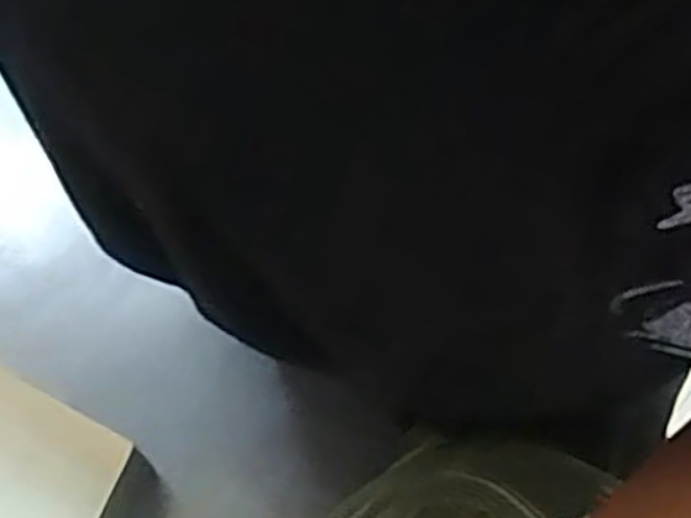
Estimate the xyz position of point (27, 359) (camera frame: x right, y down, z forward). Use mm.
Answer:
(-178, 57, 532)

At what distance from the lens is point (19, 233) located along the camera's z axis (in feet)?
1.876

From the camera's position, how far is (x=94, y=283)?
0.549m

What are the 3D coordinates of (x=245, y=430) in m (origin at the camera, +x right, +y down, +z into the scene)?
(-0.056, 0.097, 0.524)

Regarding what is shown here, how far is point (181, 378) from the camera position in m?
0.535

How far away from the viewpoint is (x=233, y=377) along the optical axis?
21.13 inches

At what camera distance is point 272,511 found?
0.501 meters

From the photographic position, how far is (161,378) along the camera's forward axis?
534 millimetres

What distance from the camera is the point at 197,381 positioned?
535 mm

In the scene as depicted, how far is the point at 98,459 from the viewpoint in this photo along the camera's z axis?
46.5cm

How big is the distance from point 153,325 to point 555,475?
0.796 feet

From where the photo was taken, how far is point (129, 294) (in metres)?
0.549

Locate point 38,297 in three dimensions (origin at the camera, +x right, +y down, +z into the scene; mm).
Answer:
(-176, 24, 549)
